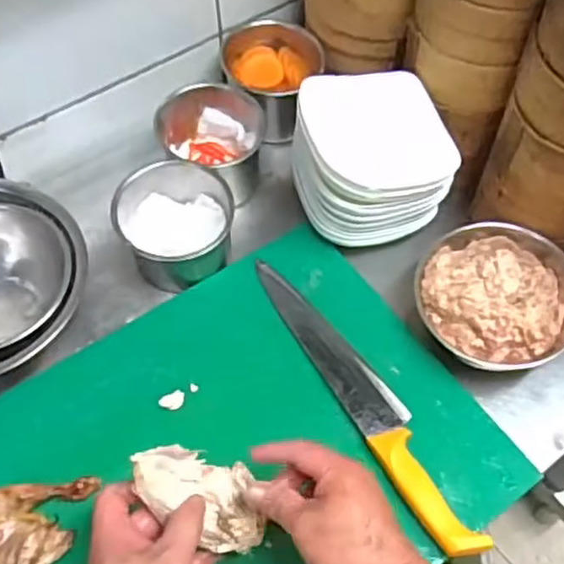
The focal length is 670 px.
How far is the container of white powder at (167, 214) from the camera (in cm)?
73.1
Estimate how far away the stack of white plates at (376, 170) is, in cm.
72.1
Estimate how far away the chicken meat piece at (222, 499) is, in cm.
52.2
